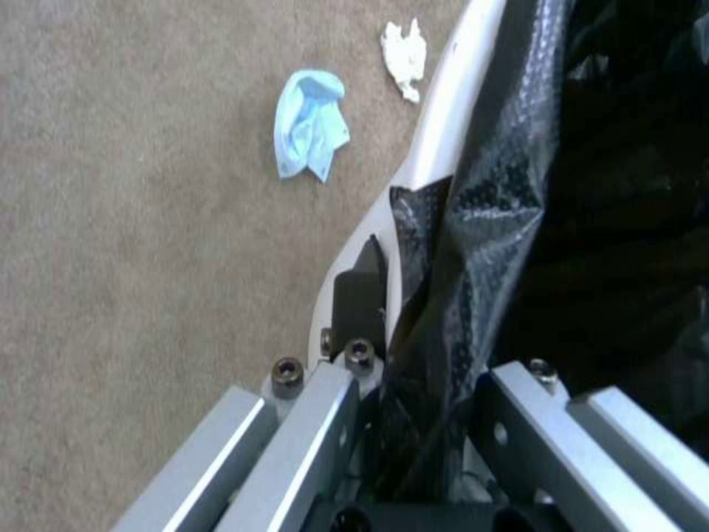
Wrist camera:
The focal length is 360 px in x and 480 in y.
[INFO] farthest of the black liner at pixel 473,222 and the spot at pixel 149,139: The spot at pixel 149,139
[INFO] the spot at pixel 261,193 distance from viewpoint: 40.3 cm
[INFO] the spot at pixel 294,193 depth from viewpoint: 42.3 cm
[INFO] 3D distance between the spot at pixel 149,139 and the black liner at pixel 473,222: 36.1 cm
[INFO] the spot at pixel 133,361 distance from lens: 31.8 cm
[INFO] the spot at pixel 74,386 depth (from camera): 29.5 cm
